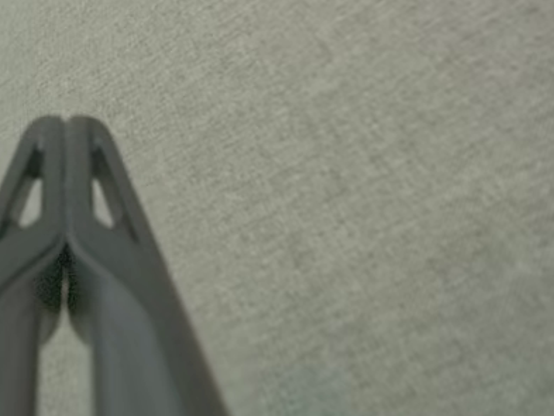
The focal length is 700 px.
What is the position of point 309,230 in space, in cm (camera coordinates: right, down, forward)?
(0.7, 0.5, 17.8)

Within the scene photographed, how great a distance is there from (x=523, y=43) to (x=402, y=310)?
0.226ft

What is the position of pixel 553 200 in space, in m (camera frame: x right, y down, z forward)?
(0.053, -0.002, 0.158)

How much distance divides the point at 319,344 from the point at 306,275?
0.02m

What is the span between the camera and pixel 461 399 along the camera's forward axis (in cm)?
14.9

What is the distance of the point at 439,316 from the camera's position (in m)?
0.16

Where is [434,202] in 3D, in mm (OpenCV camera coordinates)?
(33, -2, 168)

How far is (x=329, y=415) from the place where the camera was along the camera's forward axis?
0.16 metres

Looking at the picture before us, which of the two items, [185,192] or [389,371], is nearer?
[389,371]

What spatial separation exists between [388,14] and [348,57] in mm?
16

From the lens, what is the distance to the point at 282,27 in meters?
0.22

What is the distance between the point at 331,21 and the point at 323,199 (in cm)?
5.8

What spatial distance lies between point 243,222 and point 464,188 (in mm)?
53

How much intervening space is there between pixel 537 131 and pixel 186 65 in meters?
0.11

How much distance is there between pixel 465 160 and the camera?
0.556ft

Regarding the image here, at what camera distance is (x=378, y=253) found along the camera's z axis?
168mm

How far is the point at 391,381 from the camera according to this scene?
0.15 metres

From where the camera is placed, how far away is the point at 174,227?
19.8 cm

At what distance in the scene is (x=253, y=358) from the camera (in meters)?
0.17
